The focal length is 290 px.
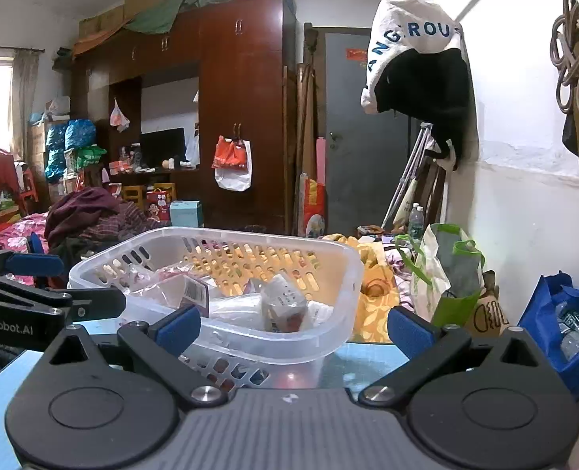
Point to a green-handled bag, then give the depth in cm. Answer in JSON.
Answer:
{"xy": [452, 274], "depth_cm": 66.3}

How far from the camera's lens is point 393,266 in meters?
1.047

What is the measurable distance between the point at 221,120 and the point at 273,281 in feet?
7.894

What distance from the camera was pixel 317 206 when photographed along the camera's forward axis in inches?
103.42

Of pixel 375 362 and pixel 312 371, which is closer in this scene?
pixel 312 371

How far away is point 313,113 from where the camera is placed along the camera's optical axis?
2565 mm

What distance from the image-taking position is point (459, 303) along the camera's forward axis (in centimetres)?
62.6

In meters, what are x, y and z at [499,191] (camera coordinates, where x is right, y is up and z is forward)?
(0.722, 0.154, 0.825)

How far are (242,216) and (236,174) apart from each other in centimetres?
37.8

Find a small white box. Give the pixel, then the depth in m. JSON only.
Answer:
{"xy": [284, 302], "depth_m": 0.251}

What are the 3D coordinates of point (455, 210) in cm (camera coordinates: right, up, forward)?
(80.6, 11.9, 127.6)

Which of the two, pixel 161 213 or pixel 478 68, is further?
pixel 161 213

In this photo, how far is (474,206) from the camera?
1044 mm

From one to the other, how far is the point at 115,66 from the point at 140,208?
1.628 m

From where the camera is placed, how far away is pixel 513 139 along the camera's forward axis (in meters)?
0.699

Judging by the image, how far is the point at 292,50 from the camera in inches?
91.55

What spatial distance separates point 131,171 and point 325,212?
6.690ft

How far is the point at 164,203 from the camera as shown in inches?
99.20

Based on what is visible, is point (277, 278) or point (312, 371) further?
point (277, 278)
